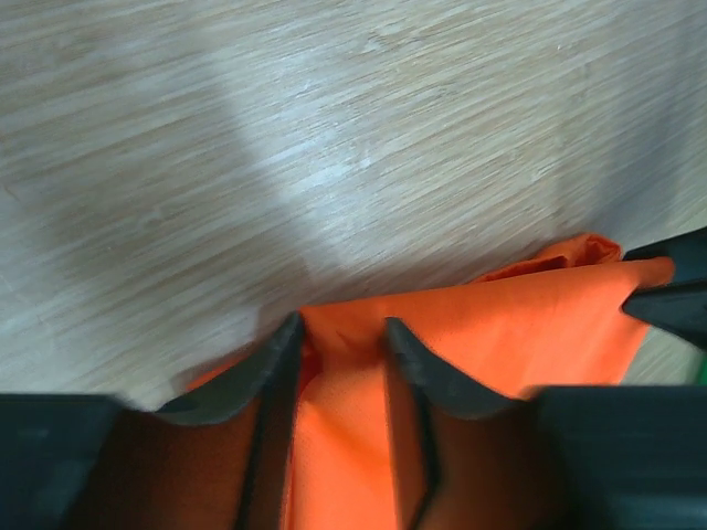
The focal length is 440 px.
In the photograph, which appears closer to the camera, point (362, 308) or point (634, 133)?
point (362, 308)

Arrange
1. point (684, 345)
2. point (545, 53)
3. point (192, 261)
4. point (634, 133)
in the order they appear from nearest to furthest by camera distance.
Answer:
1. point (192, 261)
2. point (545, 53)
3. point (634, 133)
4. point (684, 345)

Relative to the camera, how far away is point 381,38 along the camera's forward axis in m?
0.143

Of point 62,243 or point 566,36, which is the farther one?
point 566,36

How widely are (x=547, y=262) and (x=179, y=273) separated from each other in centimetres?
17.7

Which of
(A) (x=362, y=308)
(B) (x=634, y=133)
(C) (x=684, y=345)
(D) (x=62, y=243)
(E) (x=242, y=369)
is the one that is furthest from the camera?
(C) (x=684, y=345)

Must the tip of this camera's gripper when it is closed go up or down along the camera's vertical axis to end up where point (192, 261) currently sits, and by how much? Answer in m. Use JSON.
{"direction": "up", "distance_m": 0.020}

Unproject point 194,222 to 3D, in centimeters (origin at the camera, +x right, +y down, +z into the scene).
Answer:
(-5.0, -1.4, 13.5)

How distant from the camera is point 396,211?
17.4cm

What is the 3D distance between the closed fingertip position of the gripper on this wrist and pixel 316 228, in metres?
0.035

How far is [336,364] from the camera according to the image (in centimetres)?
15.1

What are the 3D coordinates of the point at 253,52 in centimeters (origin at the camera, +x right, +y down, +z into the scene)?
(-2.9, -6.2, 12.4)

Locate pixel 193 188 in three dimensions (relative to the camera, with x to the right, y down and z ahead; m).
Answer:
(-0.048, -0.024, 0.130)

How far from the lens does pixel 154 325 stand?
14.0cm

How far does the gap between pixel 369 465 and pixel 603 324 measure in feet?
0.474

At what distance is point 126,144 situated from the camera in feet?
0.384

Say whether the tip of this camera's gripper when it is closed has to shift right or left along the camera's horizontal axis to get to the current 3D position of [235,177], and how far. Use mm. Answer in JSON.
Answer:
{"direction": "left", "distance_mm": 34}

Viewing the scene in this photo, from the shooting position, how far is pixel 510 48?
0.172 meters

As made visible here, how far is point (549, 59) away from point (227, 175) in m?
0.147

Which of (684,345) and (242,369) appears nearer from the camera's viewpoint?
(242,369)

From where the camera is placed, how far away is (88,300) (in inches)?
5.01

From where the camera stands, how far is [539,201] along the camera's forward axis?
0.718 feet

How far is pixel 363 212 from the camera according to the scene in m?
0.166

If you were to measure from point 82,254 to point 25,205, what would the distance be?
18 millimetres

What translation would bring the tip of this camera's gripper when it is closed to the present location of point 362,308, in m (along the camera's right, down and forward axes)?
(0.006, -0.003, 0.011)

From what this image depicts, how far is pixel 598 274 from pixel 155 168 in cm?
20.1
